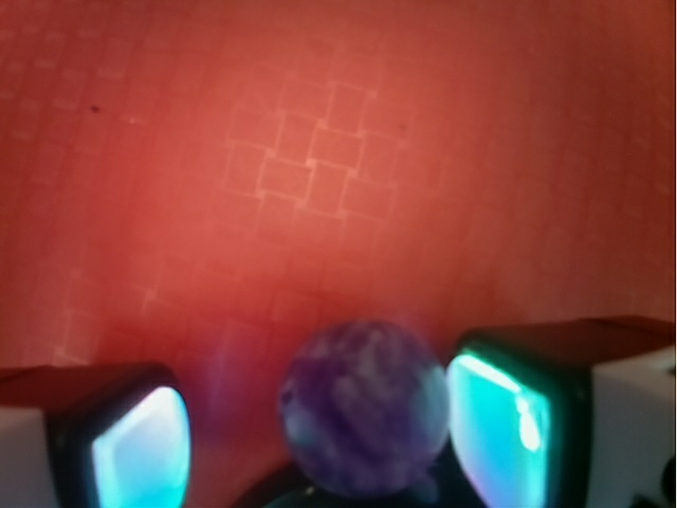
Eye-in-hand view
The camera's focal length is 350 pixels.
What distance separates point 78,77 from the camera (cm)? 6.8 centimetres
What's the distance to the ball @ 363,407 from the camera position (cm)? 4.4 centimetres
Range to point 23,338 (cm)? 6.6 centimetres
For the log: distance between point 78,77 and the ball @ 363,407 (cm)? 8.4 centimetres
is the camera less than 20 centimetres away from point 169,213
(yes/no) yes
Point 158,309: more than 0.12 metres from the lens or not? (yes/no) no
